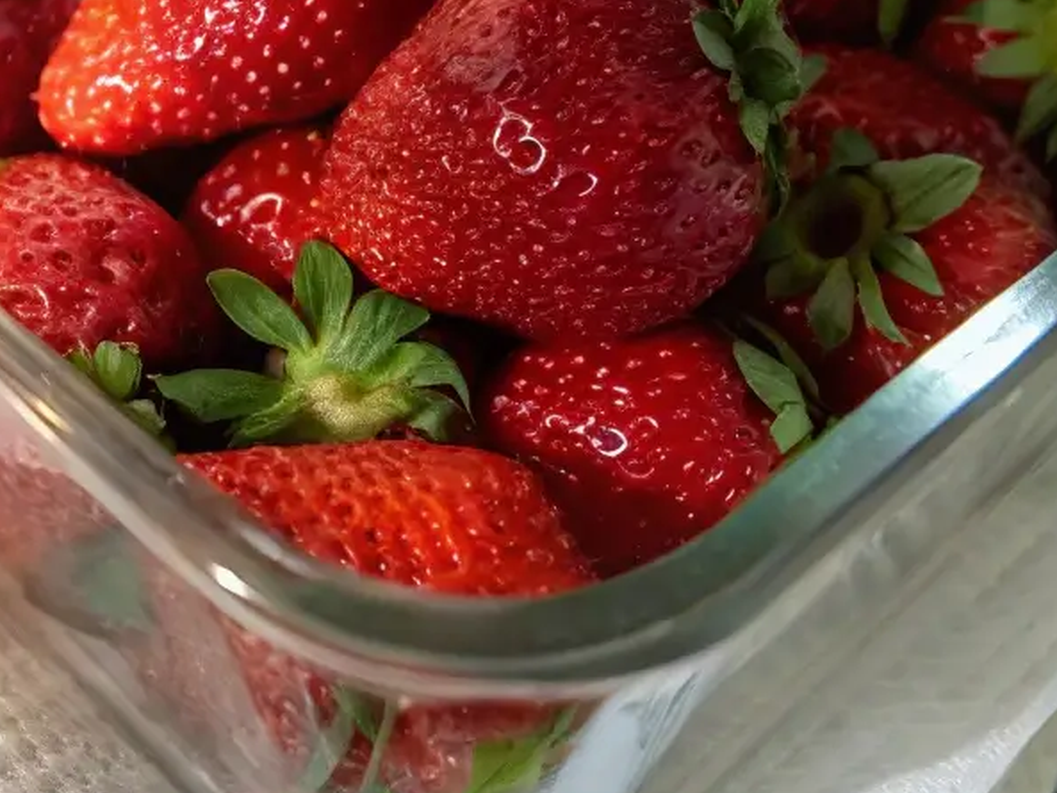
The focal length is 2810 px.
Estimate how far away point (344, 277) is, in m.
0.274
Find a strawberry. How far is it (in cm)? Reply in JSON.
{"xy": [569, 134], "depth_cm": 26.8}
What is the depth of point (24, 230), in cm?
28.4
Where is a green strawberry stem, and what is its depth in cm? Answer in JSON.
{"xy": [323, 362], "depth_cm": 27.4}
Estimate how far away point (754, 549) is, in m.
0.229
